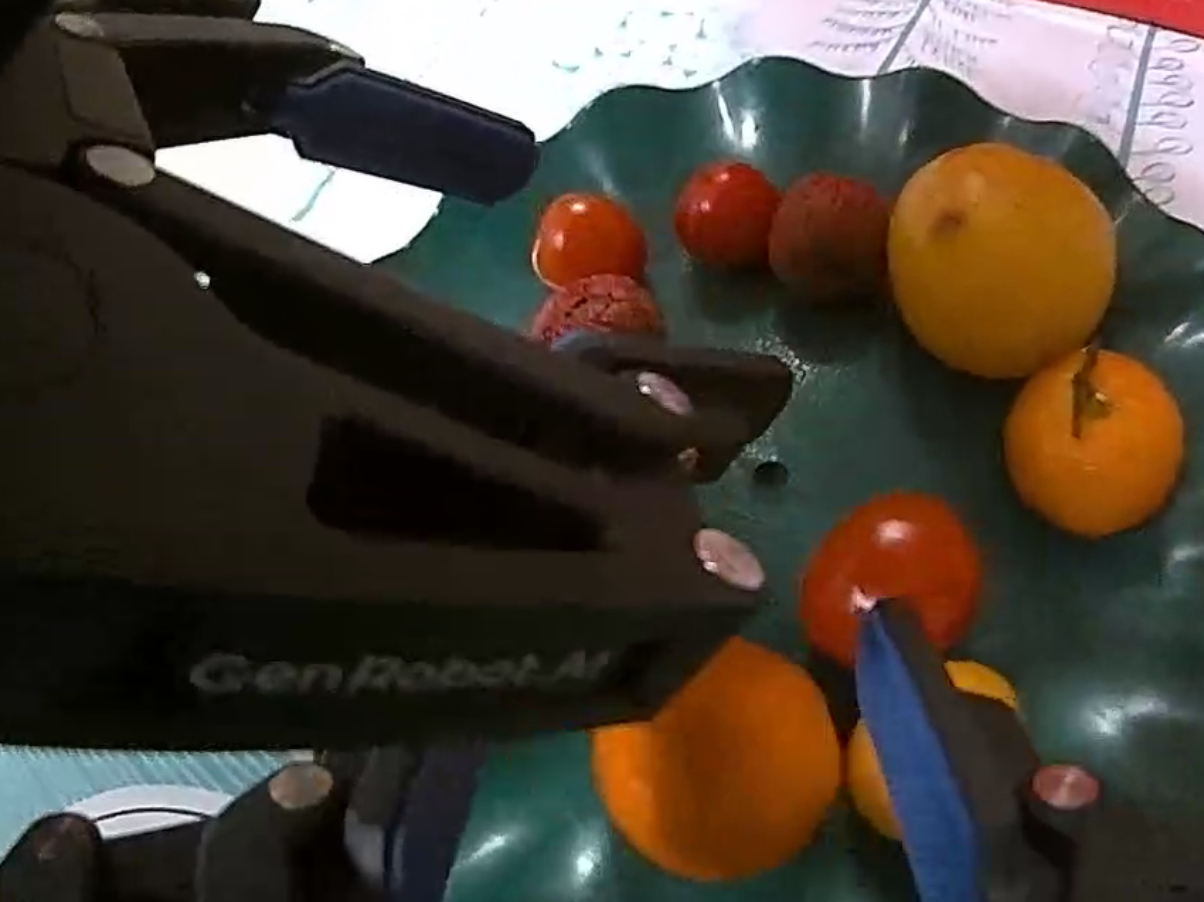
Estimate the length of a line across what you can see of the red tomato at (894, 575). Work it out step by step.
Actual span ≈ 3.5 cm
Endpoints: (800, 591), (981, 562)
Apparent span = √((981 - 800)² + (591 - 562)²) = 183 px
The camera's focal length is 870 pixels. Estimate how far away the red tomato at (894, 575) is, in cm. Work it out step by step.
Depth = focal length · actual span / apparent span = 870 · 3.5 / 183 = 16.6 cm
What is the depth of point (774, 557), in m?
0.19
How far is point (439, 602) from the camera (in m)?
0.06
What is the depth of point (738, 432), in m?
0.13
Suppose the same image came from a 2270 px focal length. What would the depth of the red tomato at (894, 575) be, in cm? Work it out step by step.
Depth = focal length · actual span / apparent span = 2270 · 3.5 / 183 = 43.4 cm
